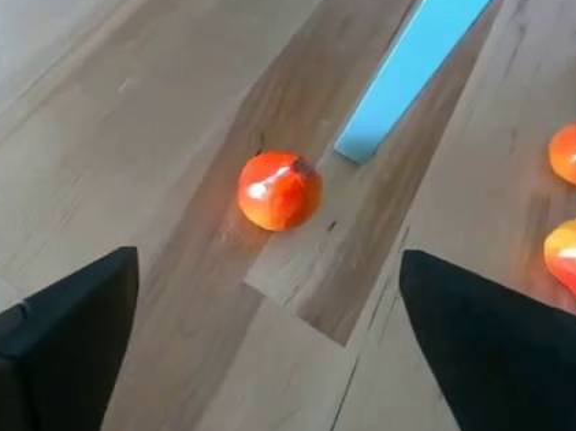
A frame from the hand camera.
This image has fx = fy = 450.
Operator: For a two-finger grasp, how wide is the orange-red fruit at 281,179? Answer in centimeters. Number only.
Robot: 3.0
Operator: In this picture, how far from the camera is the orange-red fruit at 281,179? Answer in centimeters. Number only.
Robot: 15.7
